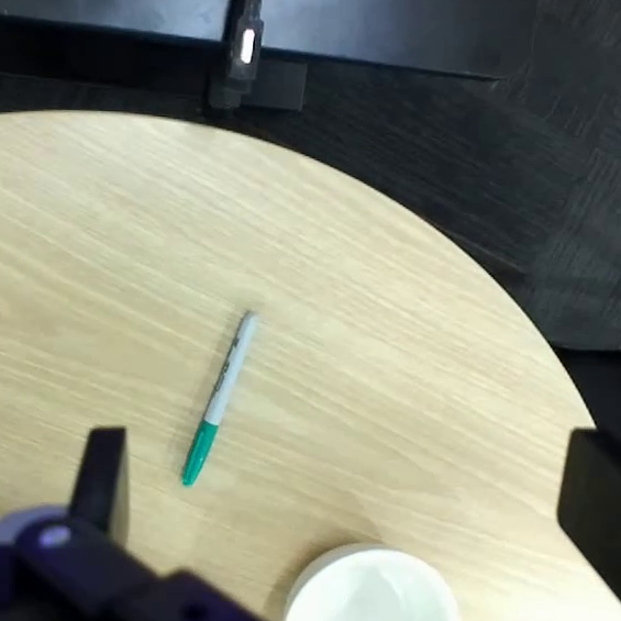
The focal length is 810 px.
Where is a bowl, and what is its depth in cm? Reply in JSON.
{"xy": [372, 594], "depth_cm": 63.2}
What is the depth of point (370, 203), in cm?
58.9
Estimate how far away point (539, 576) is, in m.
0.675
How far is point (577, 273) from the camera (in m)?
1.499
